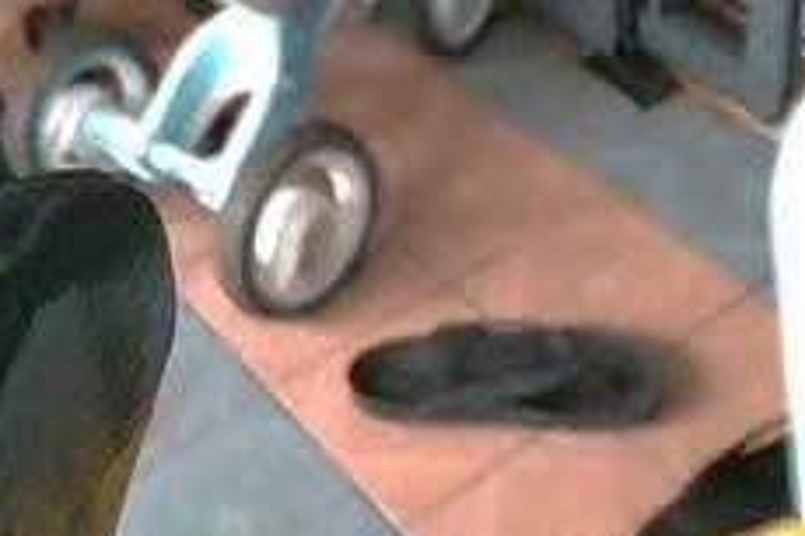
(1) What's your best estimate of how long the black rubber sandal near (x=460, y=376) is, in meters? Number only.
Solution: 0.238
